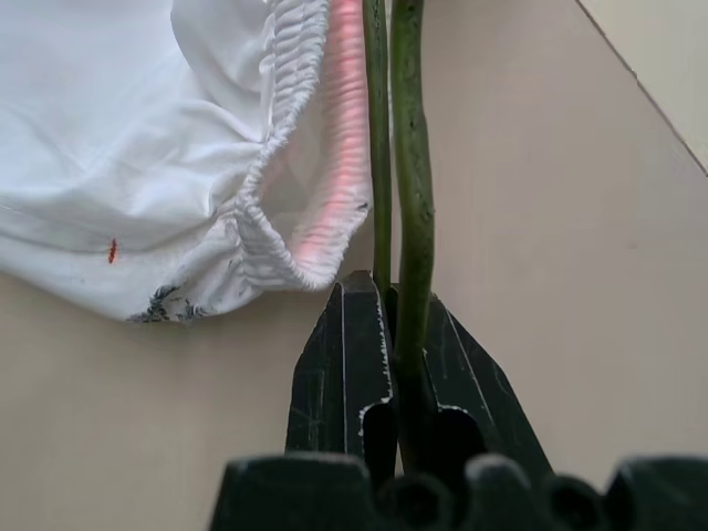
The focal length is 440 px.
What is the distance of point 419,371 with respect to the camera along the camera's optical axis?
0.213ft

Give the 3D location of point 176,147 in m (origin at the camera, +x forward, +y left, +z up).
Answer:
(0.127, 0.050, 0.034)

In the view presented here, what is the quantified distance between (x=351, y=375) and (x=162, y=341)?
0.092 meters

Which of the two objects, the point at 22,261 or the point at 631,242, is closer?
the point at 22,261

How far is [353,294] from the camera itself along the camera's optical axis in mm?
78

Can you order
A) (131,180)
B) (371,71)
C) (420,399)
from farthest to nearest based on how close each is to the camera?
(131,180) > (371,71) > (420,399)

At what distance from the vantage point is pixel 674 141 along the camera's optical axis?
0.693 feet

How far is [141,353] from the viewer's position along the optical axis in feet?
0.432

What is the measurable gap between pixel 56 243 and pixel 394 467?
4.39 inches

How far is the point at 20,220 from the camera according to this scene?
0.405 feet

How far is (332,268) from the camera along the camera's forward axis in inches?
3.89

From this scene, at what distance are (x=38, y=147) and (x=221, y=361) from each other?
0.307 feet

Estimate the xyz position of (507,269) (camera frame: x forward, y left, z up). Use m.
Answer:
(0.165, -0.060, -0.002)

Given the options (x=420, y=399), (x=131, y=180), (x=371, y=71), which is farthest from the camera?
(x=131, y=180)

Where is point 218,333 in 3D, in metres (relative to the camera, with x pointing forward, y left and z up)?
(0.136, 0.040, -0.022)

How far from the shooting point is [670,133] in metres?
0.212

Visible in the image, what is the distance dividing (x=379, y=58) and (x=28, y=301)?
0.124m

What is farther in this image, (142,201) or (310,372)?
(142,201)

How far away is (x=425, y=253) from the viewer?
0.062m

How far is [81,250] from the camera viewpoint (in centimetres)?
12.1

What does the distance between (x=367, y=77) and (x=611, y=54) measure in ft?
0.653

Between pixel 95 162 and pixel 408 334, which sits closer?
pixel 408 334
